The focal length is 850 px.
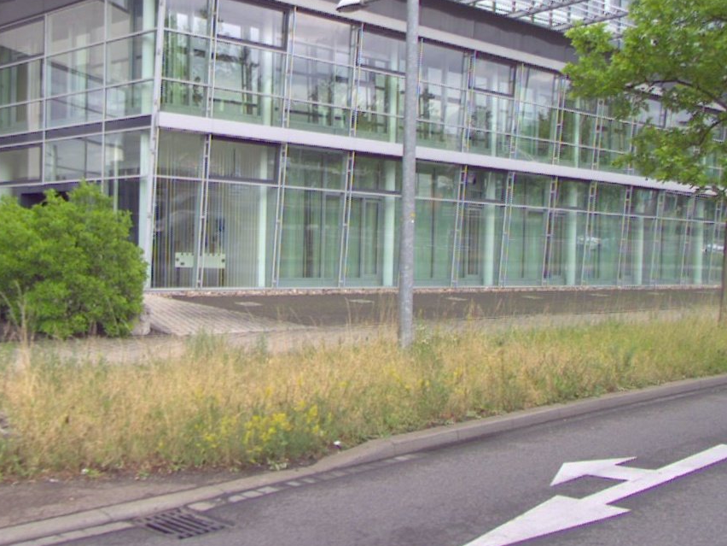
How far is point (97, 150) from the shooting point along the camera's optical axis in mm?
24175

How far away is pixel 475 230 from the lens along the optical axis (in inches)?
1252

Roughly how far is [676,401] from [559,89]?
913 inches

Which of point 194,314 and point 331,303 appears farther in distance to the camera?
point 331,303

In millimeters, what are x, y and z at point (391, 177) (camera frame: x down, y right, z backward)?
(-2888, 775, -27463)

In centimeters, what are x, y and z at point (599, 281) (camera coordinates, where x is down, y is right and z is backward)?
(31, 913, -3689)

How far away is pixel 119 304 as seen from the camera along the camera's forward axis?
13470 millimetres

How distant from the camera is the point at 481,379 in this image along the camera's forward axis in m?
9.87

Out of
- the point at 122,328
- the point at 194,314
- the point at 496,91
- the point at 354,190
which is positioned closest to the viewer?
the point at 122,328

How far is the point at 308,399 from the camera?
25.1 ft

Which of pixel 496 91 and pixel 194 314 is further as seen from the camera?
pixel 496 91

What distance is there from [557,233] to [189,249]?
16.2 m

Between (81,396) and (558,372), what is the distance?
5799mm

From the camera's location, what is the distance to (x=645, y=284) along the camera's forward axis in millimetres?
36518

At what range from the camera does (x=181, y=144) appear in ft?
77.2

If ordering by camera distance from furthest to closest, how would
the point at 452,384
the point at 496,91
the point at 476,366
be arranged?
the point at 496,91, the point at 476,366, the point at 452,384

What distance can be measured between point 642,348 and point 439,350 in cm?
375

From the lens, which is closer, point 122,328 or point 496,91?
point 122,328

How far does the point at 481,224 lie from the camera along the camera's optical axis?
31.8 metres

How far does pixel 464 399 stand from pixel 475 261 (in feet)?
75.3

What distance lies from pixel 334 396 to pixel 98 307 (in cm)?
661

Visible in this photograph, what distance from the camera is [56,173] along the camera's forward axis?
23136 mm

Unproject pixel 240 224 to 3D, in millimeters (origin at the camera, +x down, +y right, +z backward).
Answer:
(-1375, -3622, -24835)
